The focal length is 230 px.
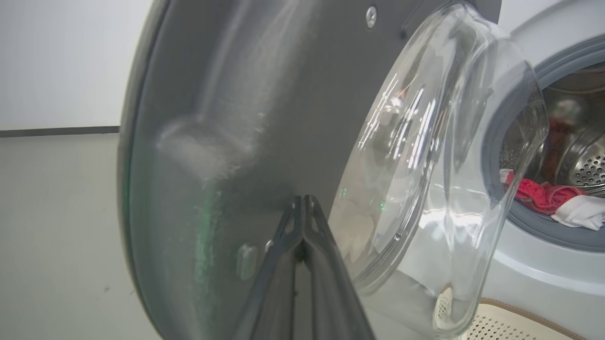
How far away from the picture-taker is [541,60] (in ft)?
1.011

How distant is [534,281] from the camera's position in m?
0.401

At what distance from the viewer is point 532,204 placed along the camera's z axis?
1.395ft

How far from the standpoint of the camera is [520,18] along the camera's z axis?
0.962 feet

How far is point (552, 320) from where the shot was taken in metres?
0.400

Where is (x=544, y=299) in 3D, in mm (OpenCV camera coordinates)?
(451, 252, 400)

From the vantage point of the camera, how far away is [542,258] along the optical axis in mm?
396

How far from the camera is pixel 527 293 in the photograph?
16.36 inches

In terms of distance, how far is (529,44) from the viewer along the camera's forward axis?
0.309 metres

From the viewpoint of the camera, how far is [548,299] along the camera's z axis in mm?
395

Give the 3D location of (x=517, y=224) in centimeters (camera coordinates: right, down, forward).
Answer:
(39.1, 10.9, 40.4)
